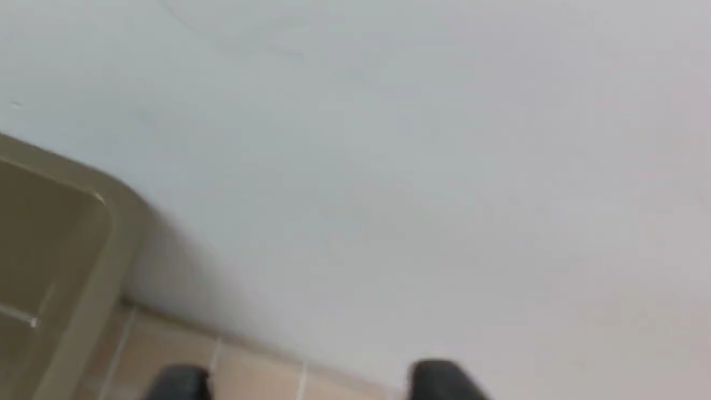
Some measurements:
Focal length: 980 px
* **viewer distance to pixel (117, 199):** 0.412 metres
* **viewer distance to pixel (239, 0):** 0.329 metres
* **viewer distance to pixel (237, 31):** 0.338 metres
